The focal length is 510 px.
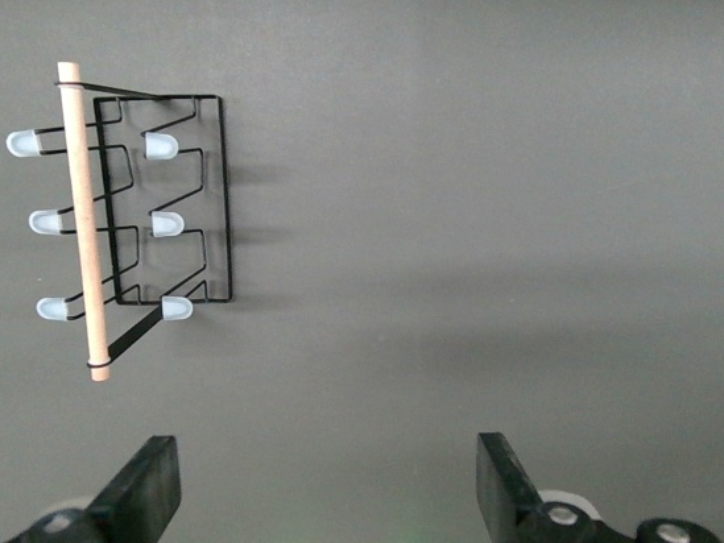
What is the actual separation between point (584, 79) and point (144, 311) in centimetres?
54.8

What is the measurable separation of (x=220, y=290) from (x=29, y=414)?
294 mm

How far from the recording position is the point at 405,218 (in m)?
0.57

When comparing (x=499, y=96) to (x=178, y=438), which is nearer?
(x=499, y=96)

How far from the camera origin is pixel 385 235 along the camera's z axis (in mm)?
571

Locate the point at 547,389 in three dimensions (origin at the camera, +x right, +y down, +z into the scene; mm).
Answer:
(224, 143, 614)

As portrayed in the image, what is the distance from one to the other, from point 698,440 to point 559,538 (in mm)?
673

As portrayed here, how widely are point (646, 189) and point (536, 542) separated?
0.56 meters

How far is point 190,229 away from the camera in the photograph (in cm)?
56.9

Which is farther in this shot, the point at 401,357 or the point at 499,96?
the point at 401,357

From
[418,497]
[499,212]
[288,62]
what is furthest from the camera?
[418,497]

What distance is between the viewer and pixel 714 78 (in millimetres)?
532

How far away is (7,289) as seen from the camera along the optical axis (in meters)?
0.58

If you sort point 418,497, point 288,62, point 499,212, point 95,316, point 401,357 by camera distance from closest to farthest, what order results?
1. point 95,316
2. point 288,62
3. point 499,212
4. point 401,357
5. point 418,497

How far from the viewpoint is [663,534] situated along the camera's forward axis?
9.6cm

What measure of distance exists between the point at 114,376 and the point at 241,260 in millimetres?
216

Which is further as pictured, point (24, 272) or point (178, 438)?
point (178, 438)

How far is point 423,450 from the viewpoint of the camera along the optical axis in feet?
2.08

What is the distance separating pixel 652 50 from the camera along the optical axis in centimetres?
52.6

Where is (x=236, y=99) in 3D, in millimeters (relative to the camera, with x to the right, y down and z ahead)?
(-132, -181, 537)

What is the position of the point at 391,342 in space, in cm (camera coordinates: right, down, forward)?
(3.4, 8.3, 60.0)

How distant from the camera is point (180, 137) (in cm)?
54.6

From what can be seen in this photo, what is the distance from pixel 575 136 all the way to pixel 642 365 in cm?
28.6
